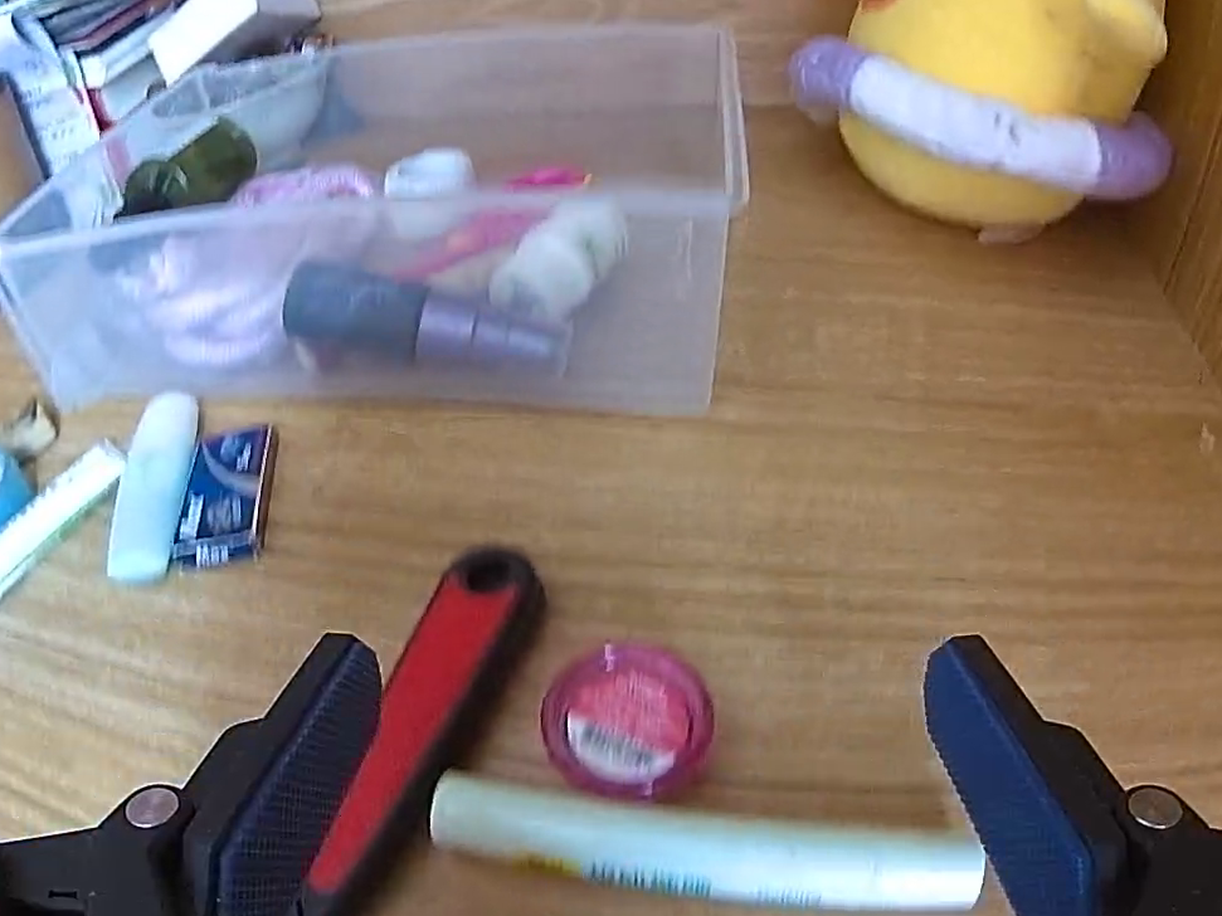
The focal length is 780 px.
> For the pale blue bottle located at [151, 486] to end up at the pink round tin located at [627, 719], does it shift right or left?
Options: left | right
right
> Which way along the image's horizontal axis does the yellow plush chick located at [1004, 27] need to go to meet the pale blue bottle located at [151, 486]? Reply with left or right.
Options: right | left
left
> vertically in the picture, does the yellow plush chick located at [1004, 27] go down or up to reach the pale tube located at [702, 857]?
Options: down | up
down
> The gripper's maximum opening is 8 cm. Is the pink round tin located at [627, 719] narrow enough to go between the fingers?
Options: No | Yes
Yes
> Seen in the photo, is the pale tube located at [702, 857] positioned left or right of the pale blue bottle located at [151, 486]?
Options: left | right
right
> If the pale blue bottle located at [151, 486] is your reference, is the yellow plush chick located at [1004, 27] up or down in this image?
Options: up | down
up
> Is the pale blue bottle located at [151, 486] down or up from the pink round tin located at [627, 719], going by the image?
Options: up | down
up
